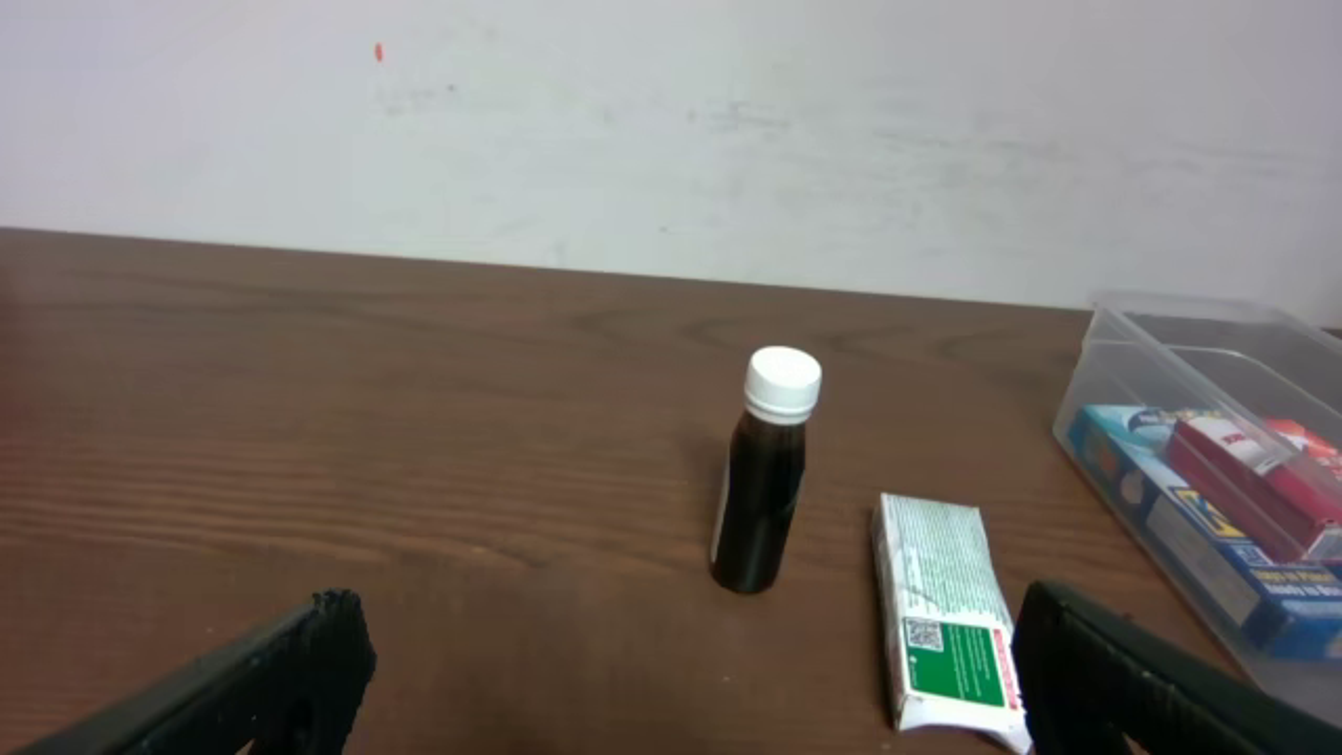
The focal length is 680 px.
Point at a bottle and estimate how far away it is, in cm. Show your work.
Position in the image: (766, 460)
Edges: (728, 463), (802, 478)
Span in the image = sqrt((802 - 728)^2 + (478 - 463)^2) = 76 px
Real span ≈ 3.2 cm
Distance from the camera = focal length * real span / span in the image = 680 * 3.2 / 76 = 28.6 cm
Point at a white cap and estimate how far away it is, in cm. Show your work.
Position in the image: (785, 368)
Edges: (774, 423), (789, 349)
Span in the image = sqrt((789 - 774)^2 + (423 - 349)^2) = 76 px
Real span ≈ 3.1 cm
Distance from the camera = focal length * real span / span in the image = 680 * 3.1 / 76 = 27.7 cm
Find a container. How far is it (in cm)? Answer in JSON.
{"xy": [1162, 430], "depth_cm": 35.4}
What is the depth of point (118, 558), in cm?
29.9
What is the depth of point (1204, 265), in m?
0.624
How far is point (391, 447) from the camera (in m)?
0.380
